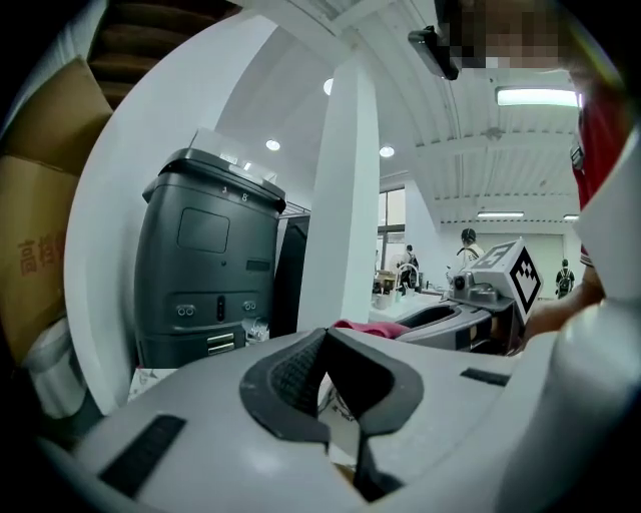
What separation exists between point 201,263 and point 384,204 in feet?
22.678

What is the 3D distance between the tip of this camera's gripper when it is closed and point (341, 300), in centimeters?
42.1

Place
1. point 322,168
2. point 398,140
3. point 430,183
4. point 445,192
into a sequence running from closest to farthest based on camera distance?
point 322,168 → point 398,140 → point 430,183 → point 445,192

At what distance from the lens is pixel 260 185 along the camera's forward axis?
510 millimetres

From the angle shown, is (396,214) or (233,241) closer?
(233,241)

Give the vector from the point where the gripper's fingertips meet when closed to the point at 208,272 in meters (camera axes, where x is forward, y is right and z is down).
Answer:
(0.315, -0.378, -0.002)

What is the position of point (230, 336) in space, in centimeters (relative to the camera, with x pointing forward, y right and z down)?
(47.4, -33.9, 29.6)

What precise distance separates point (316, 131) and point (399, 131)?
5.874 ft

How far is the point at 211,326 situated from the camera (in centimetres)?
42.3

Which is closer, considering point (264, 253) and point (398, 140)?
point (264, 253)

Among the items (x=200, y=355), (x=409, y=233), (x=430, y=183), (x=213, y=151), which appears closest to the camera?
(x=200, y=355)

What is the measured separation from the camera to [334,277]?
0.553 meters

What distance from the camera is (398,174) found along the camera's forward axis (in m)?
4.628

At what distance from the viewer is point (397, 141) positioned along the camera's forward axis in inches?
66.59

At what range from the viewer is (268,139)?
2775 mm

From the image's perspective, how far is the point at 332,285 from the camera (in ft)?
1.818

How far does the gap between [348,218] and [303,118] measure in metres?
3.041

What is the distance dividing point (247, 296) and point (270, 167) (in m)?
4.254

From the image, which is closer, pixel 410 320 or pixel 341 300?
pixel 410 320

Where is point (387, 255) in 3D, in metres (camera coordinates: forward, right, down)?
(5.961, 2.657, -0.017)

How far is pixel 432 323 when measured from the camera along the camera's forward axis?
124mm

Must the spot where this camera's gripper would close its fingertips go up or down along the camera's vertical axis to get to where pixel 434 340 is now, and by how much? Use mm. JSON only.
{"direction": "down", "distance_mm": 20}

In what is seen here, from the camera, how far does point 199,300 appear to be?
15.73 inches

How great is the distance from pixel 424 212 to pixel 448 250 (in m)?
1.598

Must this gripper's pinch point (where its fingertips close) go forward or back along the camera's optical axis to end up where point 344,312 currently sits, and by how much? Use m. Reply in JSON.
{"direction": "forward", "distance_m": 0.406}

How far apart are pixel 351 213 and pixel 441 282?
5.280 m

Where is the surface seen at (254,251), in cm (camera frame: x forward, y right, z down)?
(57.1, -26.8, -1.8)
